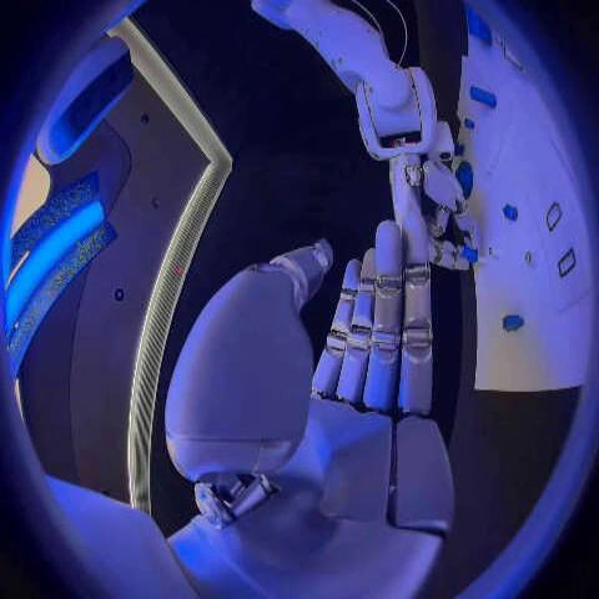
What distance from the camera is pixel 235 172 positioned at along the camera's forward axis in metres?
1.429

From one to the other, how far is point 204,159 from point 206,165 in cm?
6.3

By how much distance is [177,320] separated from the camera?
1.056 m

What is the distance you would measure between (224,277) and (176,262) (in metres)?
0.484

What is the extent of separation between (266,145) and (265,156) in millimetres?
176

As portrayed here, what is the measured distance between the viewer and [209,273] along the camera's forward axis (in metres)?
1.071

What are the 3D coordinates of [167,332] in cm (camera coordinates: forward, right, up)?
(98.6, -95.8, -18.8)

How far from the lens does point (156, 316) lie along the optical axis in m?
0.930

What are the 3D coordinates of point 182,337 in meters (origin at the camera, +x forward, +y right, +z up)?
(0.962, -0.794, -0.202)

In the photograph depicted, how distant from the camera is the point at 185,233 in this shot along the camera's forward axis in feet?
3.756

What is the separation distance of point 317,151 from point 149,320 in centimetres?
150.7

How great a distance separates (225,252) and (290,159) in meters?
0.739

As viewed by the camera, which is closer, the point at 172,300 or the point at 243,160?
the point at 172,300

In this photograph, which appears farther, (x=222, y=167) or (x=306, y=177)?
(x=222, y=167)

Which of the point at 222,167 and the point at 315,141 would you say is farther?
the point at 222,167

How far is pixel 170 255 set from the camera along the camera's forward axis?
1.041 m

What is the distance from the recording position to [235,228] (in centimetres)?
111.3

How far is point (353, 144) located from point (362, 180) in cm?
31.4

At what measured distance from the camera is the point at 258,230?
3.329 feet

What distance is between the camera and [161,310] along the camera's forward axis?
3.159ft

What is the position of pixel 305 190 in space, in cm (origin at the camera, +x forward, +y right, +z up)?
(96.5, 2.0, 53.9)
